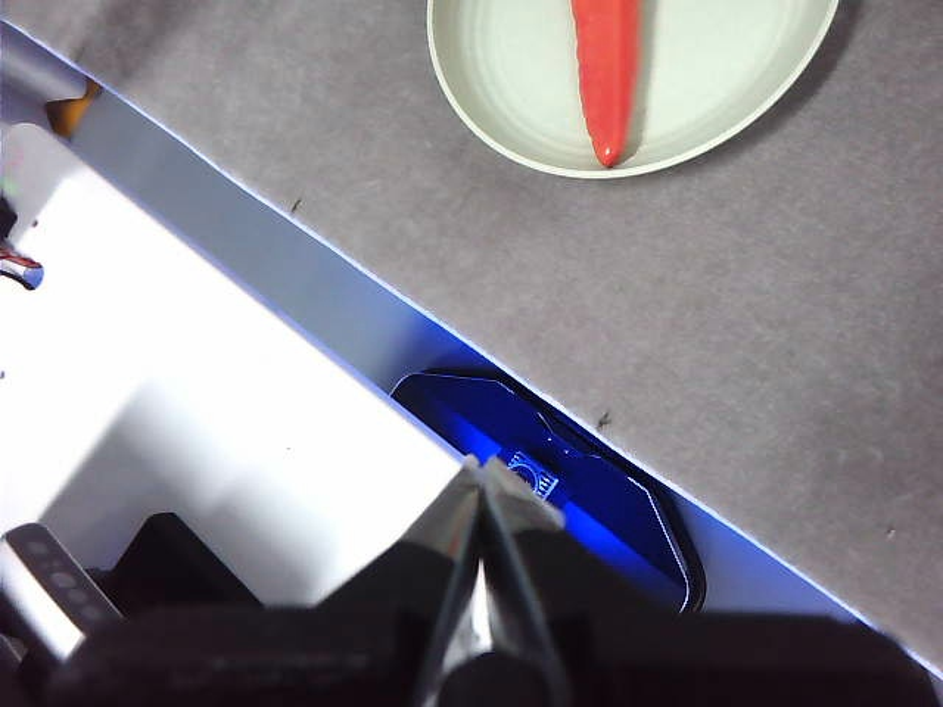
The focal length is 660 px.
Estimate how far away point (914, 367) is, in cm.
28.4
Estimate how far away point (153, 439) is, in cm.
40.4
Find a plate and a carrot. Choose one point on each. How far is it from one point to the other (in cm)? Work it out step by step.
Plate: at (718, 58), depth ≈ 32.5 cm
Carrot: at (607, 22), depth ≈ 31.7 cm
Offset across the image ≈ 5.7 cm
Depth offset = 32.5 − 31.7 = 0.8 cm
Distance = √(offset across the image² + depth offset²) = √(5.7² + 0.8²) = 5.8 cm
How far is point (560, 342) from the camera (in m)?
0.332
